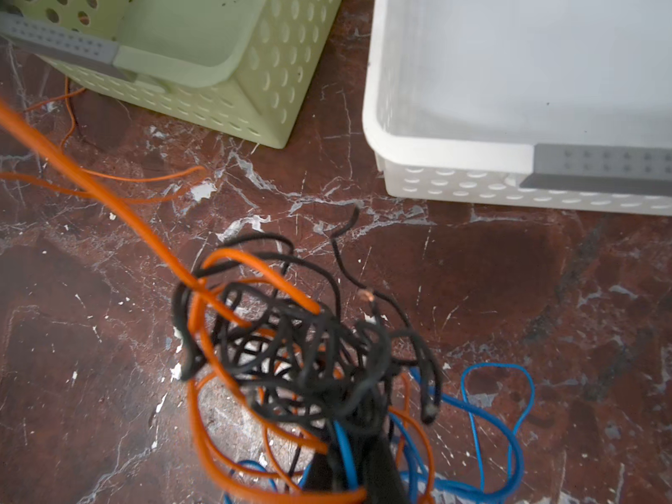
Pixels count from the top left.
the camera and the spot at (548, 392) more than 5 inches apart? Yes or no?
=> Yes
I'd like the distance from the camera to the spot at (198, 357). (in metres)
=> 0.069 metres
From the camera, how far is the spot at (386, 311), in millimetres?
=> 184 millimetres
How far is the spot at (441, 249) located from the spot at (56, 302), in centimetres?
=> 29.4 centimetres
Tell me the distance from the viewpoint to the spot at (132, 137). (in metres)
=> 0.243 metres
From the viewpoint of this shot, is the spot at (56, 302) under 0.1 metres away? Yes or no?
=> No
